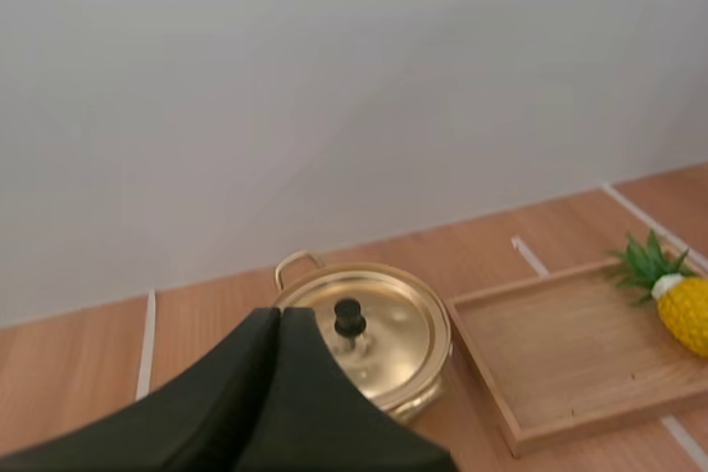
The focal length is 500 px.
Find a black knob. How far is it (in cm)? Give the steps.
Pixel: (350, 323)
Endpoints: (350, 298), (350, 337)
Span in the image = 337 - 298 = 39 px
Actual span ≈ 3.4 cm
Distance = focal length × actual span / span in the image = 500 × 3.4 / 39 = 43.6 cm
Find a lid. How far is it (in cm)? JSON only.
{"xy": [382, 321], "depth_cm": 44.0}
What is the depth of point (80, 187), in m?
0.523
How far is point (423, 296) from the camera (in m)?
0.456
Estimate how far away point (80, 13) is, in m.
0.430
